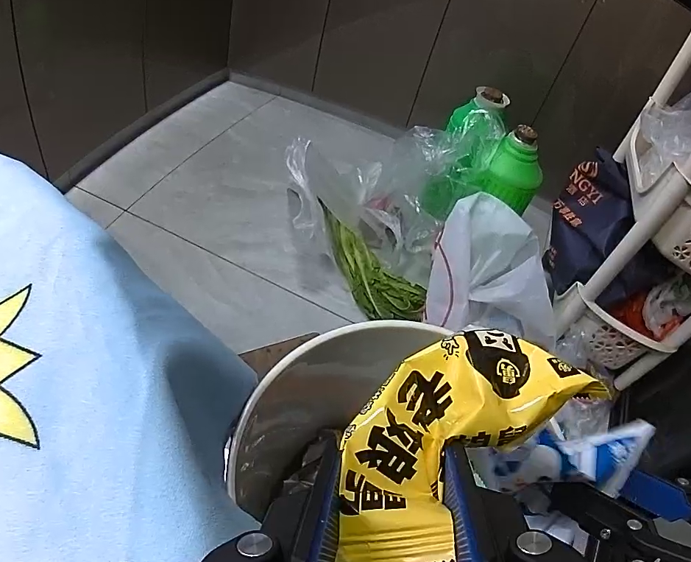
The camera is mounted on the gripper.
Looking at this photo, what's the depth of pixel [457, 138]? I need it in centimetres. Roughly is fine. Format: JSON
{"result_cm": 75}

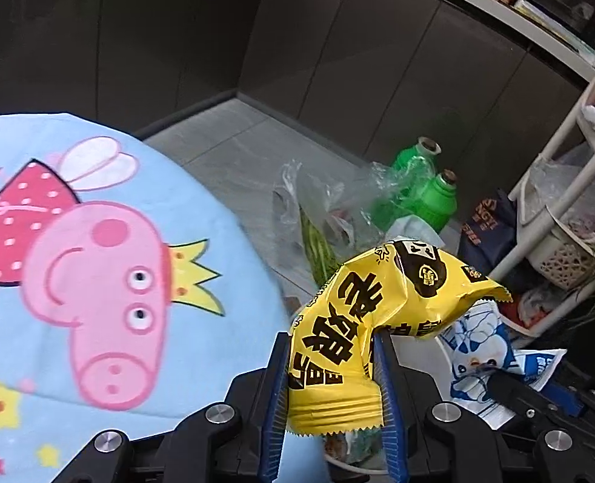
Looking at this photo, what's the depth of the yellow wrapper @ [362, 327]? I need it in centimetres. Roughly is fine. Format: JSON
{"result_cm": 12}

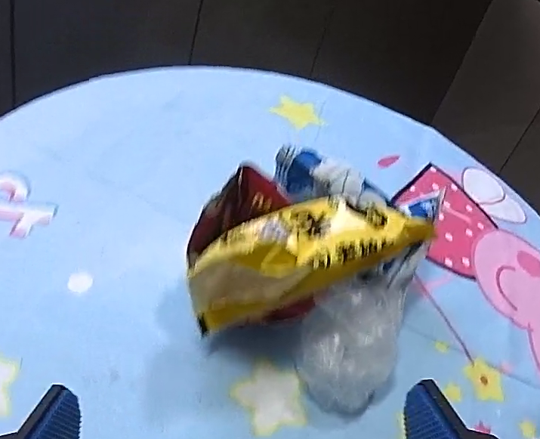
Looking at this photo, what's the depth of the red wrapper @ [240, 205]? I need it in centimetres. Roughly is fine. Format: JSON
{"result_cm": 23}

